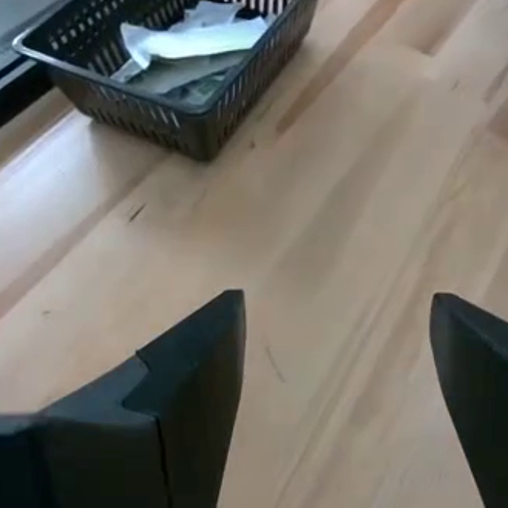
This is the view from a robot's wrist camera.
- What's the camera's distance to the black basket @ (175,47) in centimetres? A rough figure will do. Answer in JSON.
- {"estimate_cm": 27}
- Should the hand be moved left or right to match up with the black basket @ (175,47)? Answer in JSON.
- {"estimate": "left"}
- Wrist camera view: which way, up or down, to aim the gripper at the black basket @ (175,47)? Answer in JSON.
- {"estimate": "up"}
